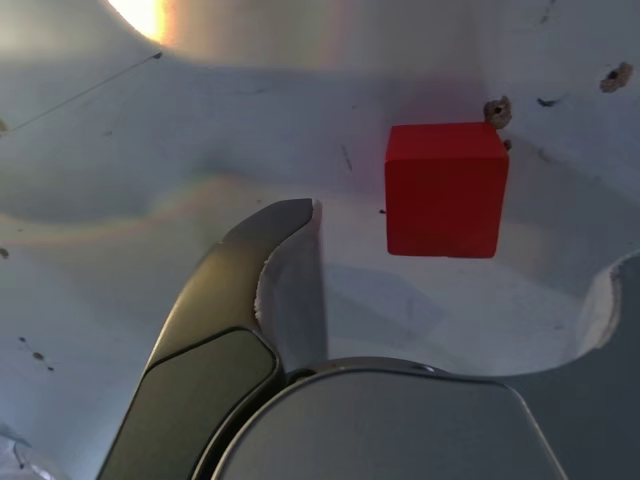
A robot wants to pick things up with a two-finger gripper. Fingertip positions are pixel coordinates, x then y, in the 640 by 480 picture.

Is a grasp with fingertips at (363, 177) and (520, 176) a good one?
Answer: Yes

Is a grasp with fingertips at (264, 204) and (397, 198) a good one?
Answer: No

